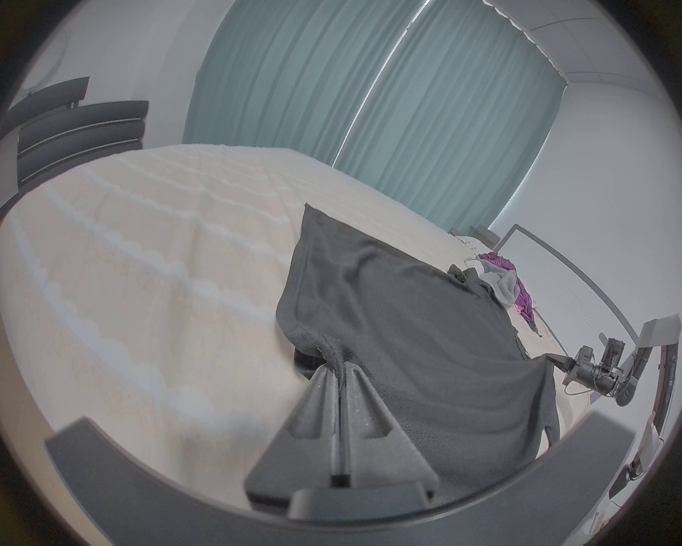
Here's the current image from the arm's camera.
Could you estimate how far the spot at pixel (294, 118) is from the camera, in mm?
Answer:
approx. 1235mm
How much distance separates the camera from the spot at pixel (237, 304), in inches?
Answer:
approx. 5.1in
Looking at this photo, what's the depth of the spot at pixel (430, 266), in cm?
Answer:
approx. 37.6cm
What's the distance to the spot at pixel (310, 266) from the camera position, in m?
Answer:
approx. 0.191m
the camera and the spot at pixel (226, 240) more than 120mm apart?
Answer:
yes
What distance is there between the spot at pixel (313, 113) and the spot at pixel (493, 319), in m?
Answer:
approx. 1.747m
